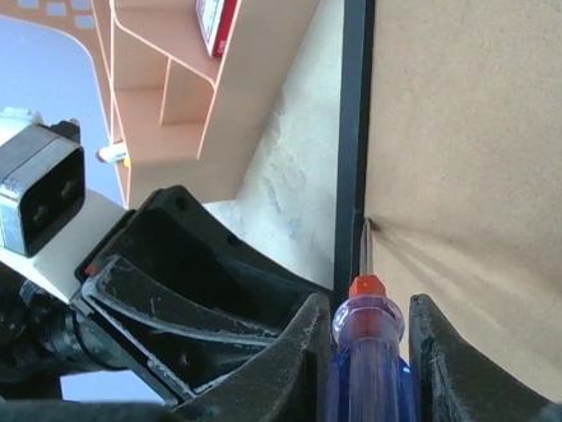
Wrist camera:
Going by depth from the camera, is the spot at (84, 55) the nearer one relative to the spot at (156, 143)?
nope
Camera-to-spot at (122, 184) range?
~48.1 cm
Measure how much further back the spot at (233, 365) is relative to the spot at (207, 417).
~20.9 cm
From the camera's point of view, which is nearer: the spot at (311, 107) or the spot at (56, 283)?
the spot at (56, 283)
